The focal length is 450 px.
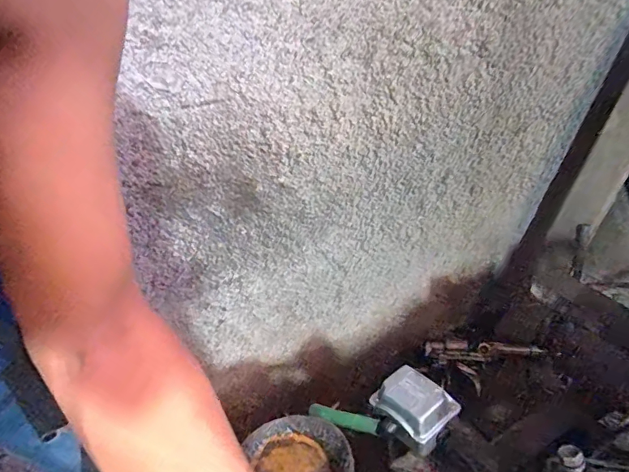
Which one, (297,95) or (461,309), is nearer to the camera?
(297,95)

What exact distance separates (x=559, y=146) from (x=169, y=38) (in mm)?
1045

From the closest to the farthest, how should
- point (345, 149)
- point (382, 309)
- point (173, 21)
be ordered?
point (173, 21)
point (345, 149)
point (382, 309)

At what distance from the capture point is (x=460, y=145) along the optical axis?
43.79 inches

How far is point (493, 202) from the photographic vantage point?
126.6 cm

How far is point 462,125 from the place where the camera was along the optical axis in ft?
3.556

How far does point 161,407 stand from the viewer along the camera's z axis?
28.6 centimetres

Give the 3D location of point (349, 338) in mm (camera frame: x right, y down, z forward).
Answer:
(98, 287, 1270)

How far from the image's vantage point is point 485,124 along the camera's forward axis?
1114 millimetres

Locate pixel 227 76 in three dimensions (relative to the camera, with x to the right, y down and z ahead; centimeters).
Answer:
(-15.4, -28.1, 79.7)

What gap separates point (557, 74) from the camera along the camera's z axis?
1.124 m

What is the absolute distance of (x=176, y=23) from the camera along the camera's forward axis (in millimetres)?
723

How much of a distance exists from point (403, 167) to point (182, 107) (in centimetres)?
52.7

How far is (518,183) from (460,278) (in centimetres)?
32.1

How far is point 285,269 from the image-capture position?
1.060m

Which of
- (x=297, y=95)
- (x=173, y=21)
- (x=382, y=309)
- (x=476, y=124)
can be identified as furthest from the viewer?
(x=382, y=309)

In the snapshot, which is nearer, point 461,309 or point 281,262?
point 281,262

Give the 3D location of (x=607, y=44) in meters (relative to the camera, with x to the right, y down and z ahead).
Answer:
(0.731, -0.478, 1.130)

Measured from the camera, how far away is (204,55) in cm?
76.5

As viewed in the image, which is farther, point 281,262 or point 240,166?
point 281,262

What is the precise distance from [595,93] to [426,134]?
55.0 centimetres

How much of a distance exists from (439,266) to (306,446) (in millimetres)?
918

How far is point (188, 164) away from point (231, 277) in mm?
285
